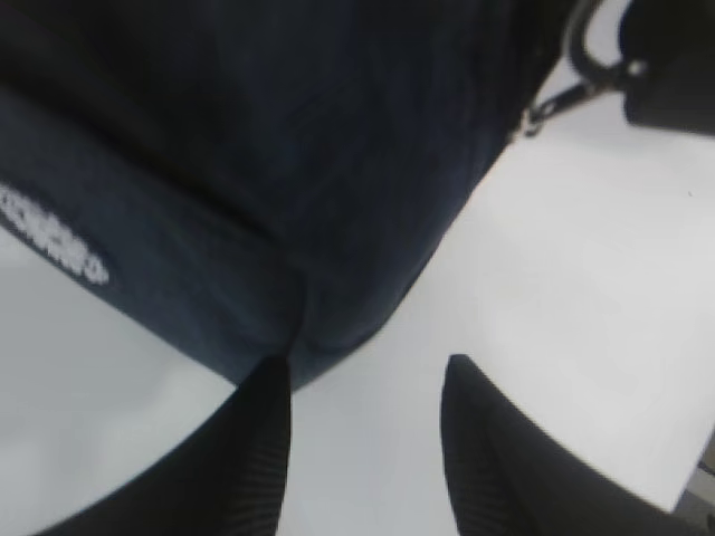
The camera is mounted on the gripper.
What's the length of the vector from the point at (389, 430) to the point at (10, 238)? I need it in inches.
6.2in
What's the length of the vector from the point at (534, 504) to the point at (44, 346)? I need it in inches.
7.3in
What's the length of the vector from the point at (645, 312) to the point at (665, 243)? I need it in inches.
1.3in
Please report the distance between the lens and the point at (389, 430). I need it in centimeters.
21.0cm
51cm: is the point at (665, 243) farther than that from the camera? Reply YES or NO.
NO
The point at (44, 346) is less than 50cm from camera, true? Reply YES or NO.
YES
